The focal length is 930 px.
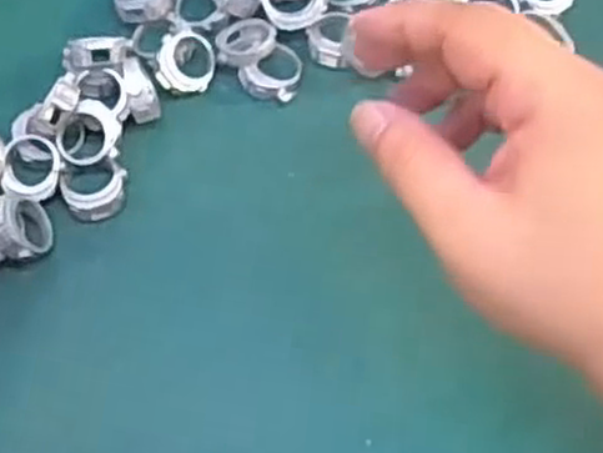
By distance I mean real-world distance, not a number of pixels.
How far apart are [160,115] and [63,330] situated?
0.096 metres

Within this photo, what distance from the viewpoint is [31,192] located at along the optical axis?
1.147ft

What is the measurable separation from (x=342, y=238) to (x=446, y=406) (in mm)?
69

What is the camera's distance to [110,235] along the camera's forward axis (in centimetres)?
35.5

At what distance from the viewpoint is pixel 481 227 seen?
0.840ft

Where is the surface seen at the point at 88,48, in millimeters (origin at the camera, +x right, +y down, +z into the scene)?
(-86, -71, 361)

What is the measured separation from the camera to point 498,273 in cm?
25.4

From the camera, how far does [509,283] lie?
0.254m

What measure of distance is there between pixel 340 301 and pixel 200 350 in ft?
0.176

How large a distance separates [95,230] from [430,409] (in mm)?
138

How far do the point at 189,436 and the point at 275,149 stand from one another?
11.7cm

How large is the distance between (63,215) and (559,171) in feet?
0.626

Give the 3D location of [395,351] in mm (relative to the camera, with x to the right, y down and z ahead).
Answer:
(32, 43, 339)

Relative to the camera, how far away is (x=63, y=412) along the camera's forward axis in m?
0.326

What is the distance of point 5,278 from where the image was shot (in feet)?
1.127

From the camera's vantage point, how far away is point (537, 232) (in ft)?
0.819

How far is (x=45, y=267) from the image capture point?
347mm

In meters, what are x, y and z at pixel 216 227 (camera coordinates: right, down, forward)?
(-0.033, 0.000, 0.360)
